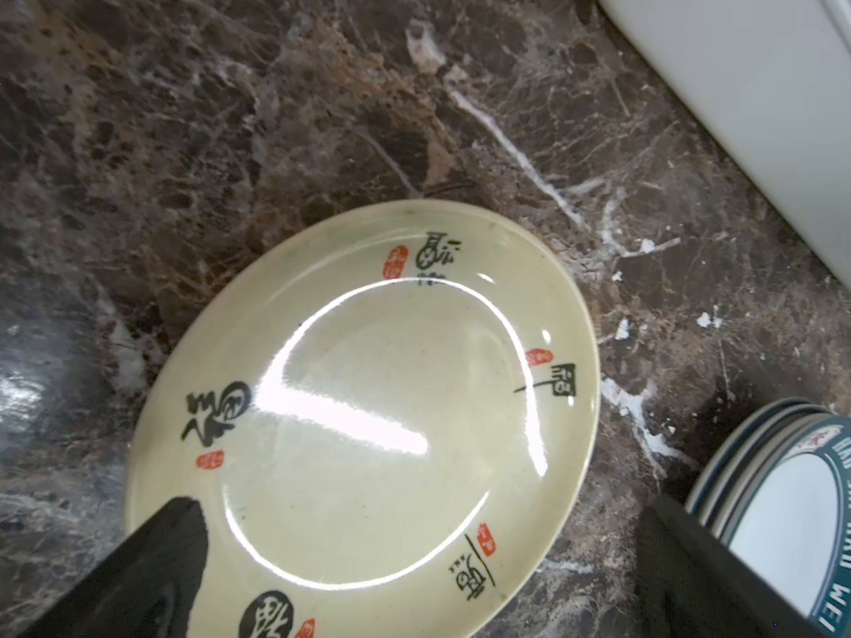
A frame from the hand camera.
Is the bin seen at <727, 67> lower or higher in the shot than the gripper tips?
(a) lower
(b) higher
b

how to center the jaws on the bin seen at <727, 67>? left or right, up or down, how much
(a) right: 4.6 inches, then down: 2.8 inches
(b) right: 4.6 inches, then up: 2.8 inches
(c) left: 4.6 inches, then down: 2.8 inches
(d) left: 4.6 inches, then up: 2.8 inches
b

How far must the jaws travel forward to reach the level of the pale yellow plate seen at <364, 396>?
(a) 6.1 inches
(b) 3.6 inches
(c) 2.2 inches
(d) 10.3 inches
c

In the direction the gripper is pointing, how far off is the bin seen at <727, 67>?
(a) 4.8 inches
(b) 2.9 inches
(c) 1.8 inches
a

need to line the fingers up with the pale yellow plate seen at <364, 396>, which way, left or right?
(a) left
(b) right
a

